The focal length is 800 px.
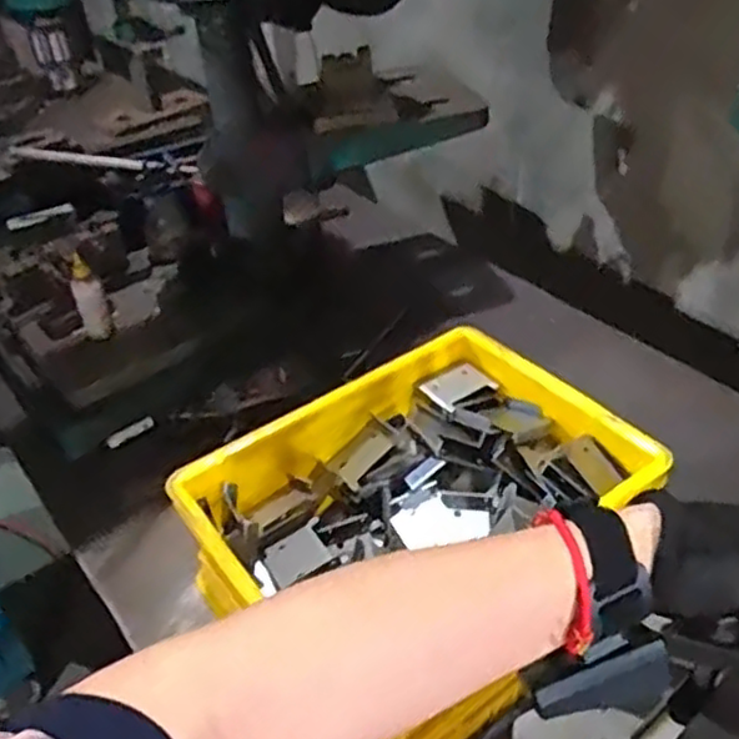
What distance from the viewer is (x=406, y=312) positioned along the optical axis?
48.31 inches

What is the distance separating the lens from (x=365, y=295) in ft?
3.997

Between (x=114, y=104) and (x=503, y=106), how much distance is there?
1020 millimetres

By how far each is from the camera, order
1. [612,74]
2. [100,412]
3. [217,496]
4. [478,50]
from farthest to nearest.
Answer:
1. [478,50]
2. [612,74]
3. [100,412]
4. [217,496]

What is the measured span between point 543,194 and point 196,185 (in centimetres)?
71.1

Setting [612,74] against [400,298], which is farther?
[612,74]

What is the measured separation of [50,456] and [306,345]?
1.247ft

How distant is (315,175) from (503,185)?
0.624 meters

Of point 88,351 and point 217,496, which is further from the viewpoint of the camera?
point 88,351

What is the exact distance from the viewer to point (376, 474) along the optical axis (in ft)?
2.323

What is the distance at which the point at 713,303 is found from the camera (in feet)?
4.576

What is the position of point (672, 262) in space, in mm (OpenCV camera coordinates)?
(556, -196, 1447)

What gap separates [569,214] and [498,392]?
931 millimetres

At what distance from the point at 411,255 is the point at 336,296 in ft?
0.431

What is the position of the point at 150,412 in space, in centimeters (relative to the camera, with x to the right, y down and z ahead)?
(-30.2, 5.9, 112.7)

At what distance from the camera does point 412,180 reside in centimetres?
201.4

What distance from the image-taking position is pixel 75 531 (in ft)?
3.362

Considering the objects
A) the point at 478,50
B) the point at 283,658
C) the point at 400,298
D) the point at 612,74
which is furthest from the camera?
the point at 478,50

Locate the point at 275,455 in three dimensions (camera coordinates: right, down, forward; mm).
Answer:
(-83, 76, 718)

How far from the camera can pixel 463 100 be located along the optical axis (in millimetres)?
1206

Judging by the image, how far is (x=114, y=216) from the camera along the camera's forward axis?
150.8 centimetres

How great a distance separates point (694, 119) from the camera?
1.304 m

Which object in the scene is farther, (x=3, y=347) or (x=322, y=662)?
(x=3, y=347)
